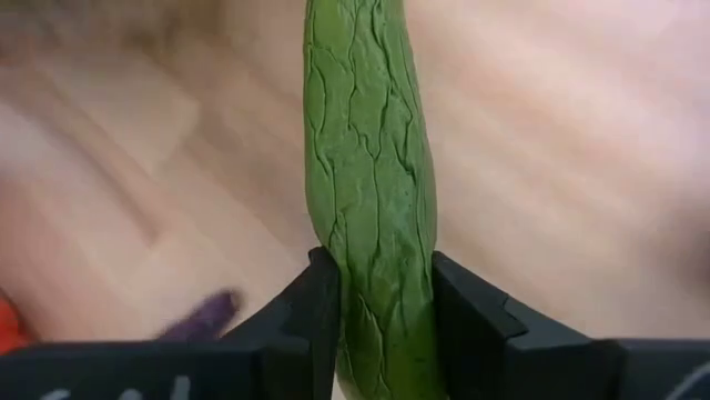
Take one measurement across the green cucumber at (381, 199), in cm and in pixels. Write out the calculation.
True span ~ 3.7 cm
Endpoints: (307, 204), (435, 196)
Span in pixels = sqrt((435 - 307)**2 + (204 - 196)**2) = 128 px
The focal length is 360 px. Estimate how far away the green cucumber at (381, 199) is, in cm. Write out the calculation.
Depth = focal length * true span / span in pixels = 360 * 3.7 / 128 = 10.4 cm
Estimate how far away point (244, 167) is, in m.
0.177
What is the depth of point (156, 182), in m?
0.184
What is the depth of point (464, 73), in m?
0.168
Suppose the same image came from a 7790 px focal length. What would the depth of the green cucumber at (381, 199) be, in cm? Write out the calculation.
Depth = focal length * true span / span in pixels = 7790 * 3.7 / 128 = 225.2 cm
